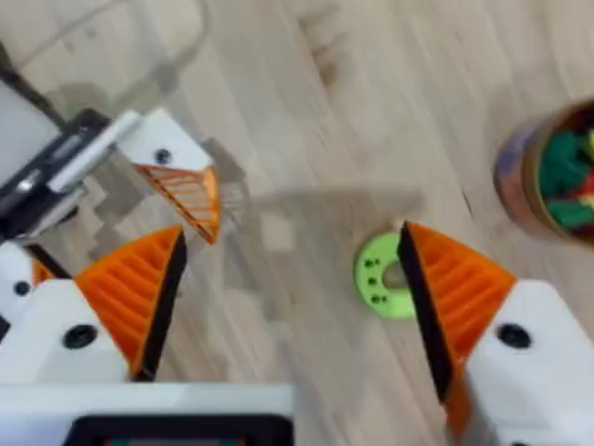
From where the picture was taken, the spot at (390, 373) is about 19.6 inches away.
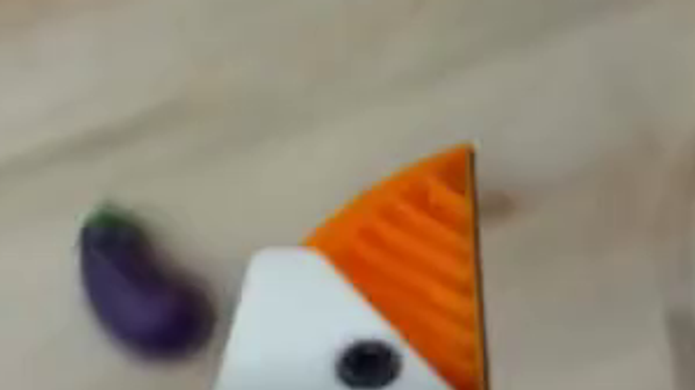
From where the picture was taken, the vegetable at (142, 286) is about 16.7 inches away.
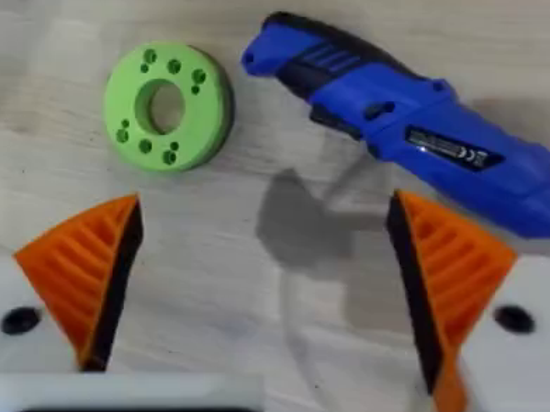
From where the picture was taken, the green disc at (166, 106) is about 14.1 inches away.
